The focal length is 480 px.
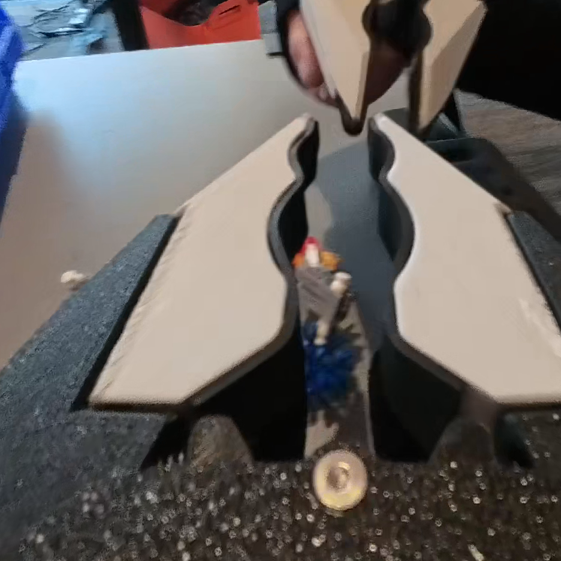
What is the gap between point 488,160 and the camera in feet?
1.006

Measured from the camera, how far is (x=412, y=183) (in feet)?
0.324

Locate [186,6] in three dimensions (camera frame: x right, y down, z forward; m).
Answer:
(-0.382, -1.105, 1.823)

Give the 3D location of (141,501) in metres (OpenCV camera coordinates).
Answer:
(-0.013, 0.021, 0.058)

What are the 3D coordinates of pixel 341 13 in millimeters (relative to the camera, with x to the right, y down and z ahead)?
(20, -89, 146)

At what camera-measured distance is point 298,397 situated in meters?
0.085

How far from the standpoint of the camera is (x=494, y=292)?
0.076 meters

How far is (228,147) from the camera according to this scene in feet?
1.186

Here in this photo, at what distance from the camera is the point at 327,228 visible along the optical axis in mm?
303

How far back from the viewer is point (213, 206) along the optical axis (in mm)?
99

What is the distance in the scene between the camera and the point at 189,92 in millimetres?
414

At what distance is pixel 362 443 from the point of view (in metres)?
0.226
